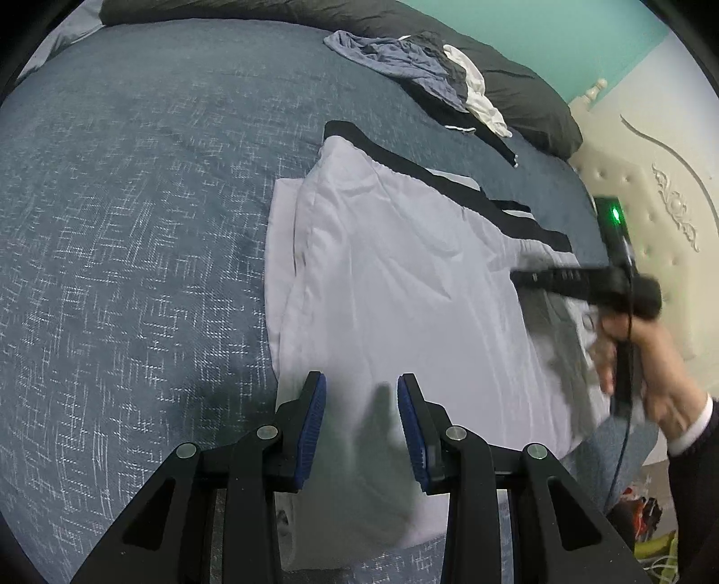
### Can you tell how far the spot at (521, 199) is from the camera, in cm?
46.2 cm.

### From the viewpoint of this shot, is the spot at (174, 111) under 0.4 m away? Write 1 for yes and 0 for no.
1

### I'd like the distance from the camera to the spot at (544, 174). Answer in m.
0.687 m.

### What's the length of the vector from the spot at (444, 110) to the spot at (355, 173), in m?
0.443 m.

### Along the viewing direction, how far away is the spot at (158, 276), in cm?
13.4 cm.

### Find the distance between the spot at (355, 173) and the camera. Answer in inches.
7.3 in.

